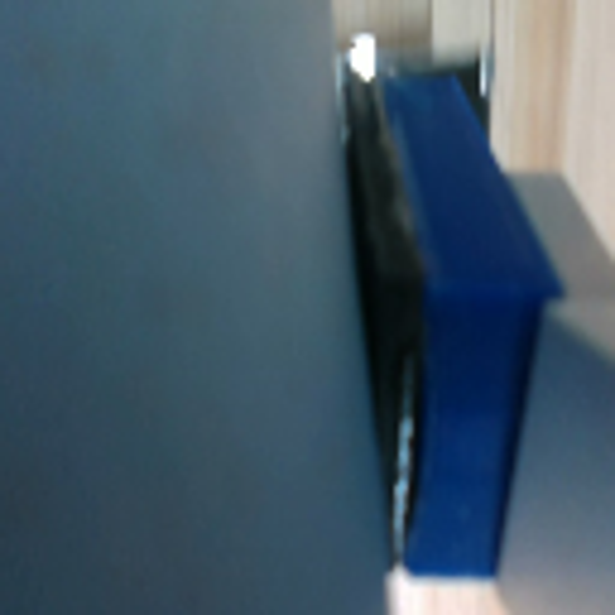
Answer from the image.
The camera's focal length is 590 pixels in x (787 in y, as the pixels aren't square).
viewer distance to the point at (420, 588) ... 36.9 cm.
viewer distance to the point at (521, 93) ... 28.9 cm.
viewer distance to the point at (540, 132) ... 29.7 cm.
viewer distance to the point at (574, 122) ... 30.0 cm.
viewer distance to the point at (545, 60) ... 28.7 cm.
